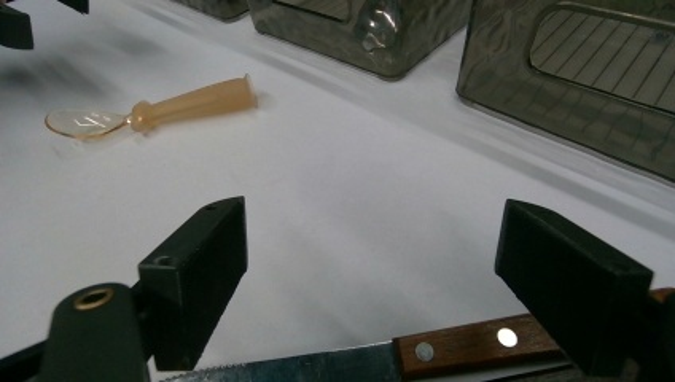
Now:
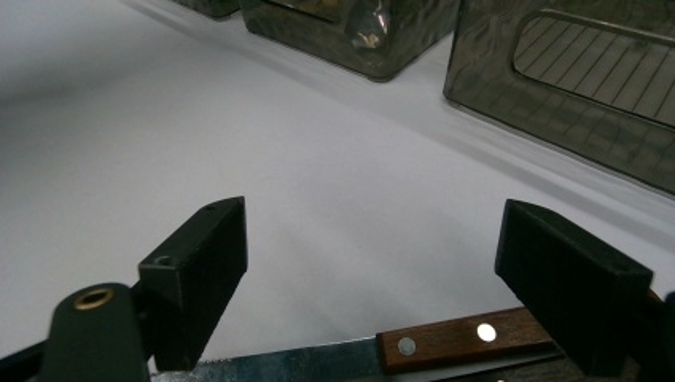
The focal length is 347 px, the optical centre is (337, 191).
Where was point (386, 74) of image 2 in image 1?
[396, 72]
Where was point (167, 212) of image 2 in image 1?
[179, 215]
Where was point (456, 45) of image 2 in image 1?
[469, 41]
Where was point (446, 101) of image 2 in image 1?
[459, 99]
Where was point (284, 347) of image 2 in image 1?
[298, 352]
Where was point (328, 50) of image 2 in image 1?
[338, 49]
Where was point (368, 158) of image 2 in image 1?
[380, 158]
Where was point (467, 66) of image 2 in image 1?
[481, 62]
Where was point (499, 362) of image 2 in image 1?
[521, 368]
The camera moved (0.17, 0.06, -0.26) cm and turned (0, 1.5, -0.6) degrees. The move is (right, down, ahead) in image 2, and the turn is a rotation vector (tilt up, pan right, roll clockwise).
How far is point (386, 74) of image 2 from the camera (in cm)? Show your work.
Same point in image 1: (396, 72)
Lens distortion: small
Corrected for the turn = (396, 72) rotated by (0, -1.5, 0.6) degrees = (388, 73)
Shift in x = 388 - 386 = 2 px, too small to triangulate
Depth: about 22.5 cm
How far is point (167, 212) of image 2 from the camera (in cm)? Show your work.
Same point in image 1: (179, 215)
Lens distortion: small
Corrected for the turn = (179, 215) rotated by (0, -1.5, 0.6) degrees = (168, 214)
Shift in y = 214 - 212 = 2 px, too small to triangulate
Depth: about 17.5 cm
